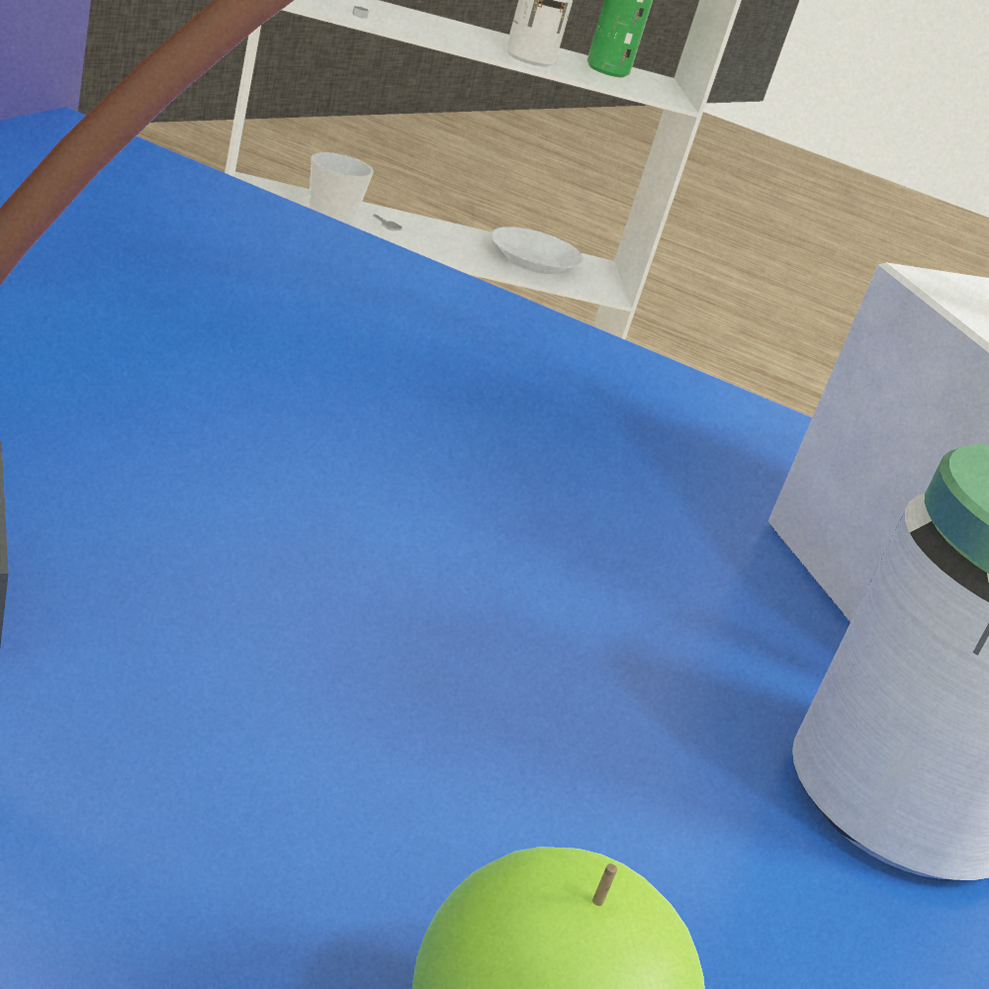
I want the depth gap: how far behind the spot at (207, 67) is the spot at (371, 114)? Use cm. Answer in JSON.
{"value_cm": 331.9}

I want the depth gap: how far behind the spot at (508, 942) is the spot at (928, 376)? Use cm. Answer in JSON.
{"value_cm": 22.4}

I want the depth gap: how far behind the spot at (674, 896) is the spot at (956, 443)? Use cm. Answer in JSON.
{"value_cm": 10.5}

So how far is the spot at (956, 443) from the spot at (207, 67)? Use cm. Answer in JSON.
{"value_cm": 28.8}

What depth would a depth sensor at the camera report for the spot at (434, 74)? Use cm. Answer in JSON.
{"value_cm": 380.6}

